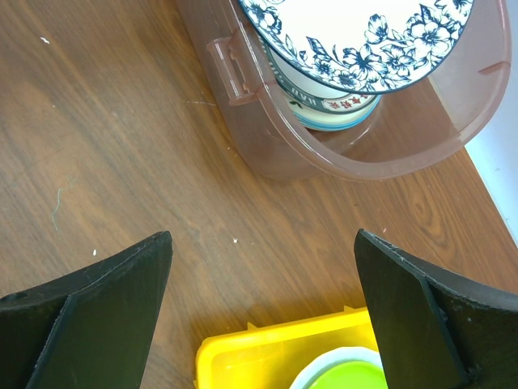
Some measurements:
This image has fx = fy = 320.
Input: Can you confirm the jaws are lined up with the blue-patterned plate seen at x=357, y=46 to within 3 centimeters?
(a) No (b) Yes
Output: (a) No
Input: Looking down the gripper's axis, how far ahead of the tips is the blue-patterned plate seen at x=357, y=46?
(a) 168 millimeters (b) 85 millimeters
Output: (a) 168 millimeters
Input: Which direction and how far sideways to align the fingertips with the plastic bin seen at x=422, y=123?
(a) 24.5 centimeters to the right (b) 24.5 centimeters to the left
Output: (a) 24.5 centimeters to the right
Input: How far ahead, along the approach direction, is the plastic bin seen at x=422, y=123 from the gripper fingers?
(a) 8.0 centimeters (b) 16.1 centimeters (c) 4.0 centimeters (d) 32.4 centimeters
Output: (d) 32.4 centimeters
